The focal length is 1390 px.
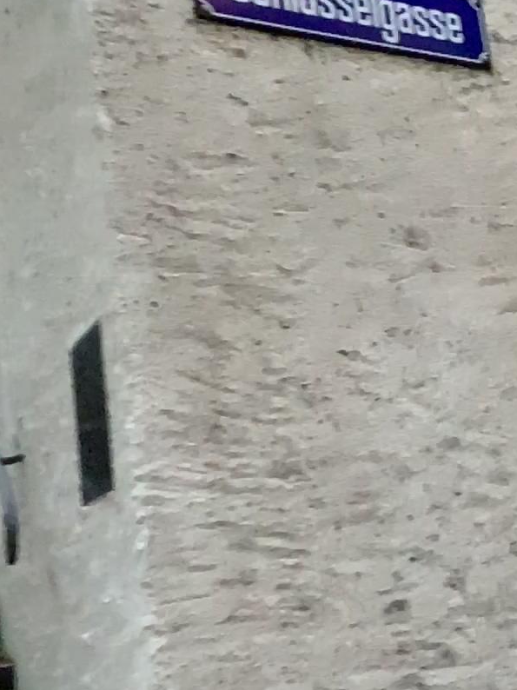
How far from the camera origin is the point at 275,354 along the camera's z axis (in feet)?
10.0

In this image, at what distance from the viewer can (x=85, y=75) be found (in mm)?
3234

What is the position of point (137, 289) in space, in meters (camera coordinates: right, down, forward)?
(-0.25, -0.12, 2.93)

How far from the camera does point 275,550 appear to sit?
2914mm

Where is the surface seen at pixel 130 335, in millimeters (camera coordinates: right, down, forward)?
(-264, -20, 2909)

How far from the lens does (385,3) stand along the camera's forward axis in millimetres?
3505

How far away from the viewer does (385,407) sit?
3175 millimetres

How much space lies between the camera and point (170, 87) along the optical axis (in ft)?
10.1

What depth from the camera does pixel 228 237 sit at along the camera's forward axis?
305 centimetres

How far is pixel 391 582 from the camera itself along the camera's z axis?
305 cm

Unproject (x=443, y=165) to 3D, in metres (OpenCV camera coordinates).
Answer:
(0.47, -0.45, 3.47)

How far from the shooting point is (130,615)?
2.83m
